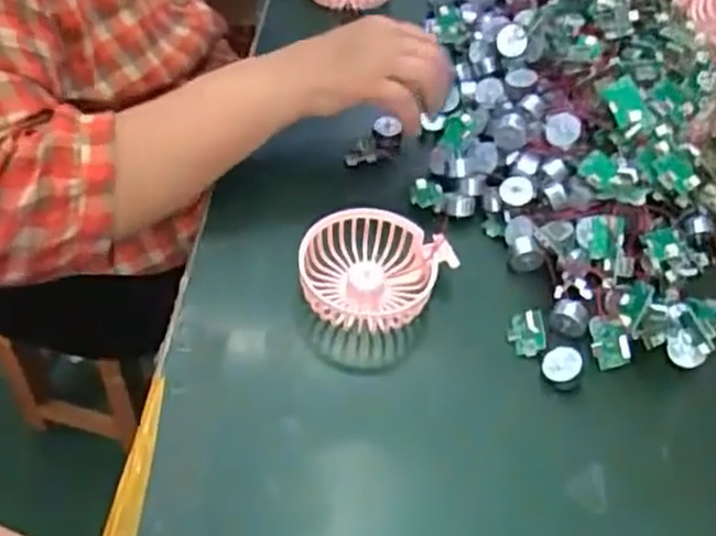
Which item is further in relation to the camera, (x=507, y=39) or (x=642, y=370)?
(x=507, y=39)

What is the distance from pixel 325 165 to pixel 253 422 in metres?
0.230

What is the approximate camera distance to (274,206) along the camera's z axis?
23.40 inches

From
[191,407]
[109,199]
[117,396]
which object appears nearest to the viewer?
[191,407]

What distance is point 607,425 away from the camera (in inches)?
19.33

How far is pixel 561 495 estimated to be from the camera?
1.509 feet

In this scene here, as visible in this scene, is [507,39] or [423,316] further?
[507,39]

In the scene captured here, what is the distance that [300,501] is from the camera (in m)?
0.448

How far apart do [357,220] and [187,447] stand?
190 millimetres

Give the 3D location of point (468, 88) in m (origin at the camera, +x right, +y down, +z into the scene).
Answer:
(0.089, -0.143, 0.629)

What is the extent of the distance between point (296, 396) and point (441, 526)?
0.114 metres

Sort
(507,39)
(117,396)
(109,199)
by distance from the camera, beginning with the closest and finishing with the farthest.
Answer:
1. (109,199)
2. (507,39)
3. (117,396)

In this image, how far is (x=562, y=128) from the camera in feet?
1.790

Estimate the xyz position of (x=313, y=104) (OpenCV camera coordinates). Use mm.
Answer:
(-31, -114, 549)

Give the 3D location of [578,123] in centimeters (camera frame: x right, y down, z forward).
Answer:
(15.2, -10.0, 54.2)

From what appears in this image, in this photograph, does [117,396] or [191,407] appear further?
[117,396]

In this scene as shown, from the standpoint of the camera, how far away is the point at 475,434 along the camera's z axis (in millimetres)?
477

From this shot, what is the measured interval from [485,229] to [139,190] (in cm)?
25.2

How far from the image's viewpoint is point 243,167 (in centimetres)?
61.9

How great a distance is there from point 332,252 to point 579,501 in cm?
22.4

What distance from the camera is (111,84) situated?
653mm

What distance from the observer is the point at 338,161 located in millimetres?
614

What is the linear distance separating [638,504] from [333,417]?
0.186m
